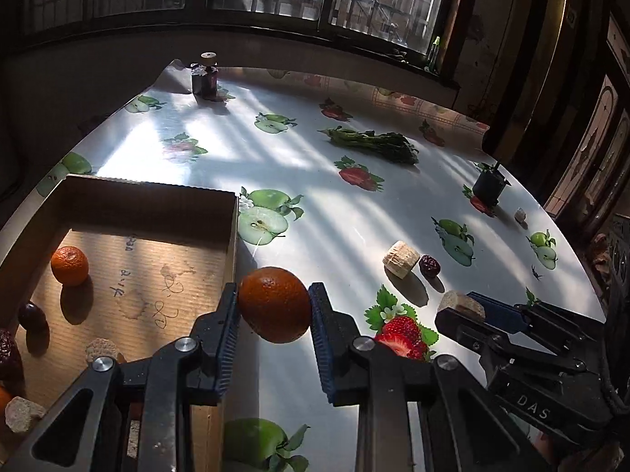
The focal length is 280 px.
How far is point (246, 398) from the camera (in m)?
0.17
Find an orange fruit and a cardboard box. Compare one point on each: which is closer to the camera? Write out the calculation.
Orange fruit: pixel (275, 304), depth ≈ 11.1 cm
Cardboard box: pixel (158, 247), depth ≈ 24.6 cm
Comparison: 11.1 < 24.6
Closer: orange fruit
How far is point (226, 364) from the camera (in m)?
0.08
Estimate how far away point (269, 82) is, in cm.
61.6
